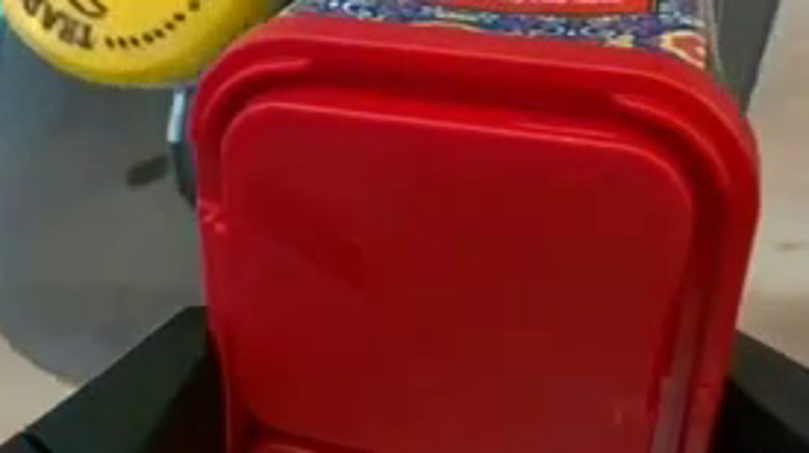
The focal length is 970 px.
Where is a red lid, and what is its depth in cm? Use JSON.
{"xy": [483, 189], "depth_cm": 7.5}
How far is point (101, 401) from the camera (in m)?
0.081
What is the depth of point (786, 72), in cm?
23.1
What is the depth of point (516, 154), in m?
0.073
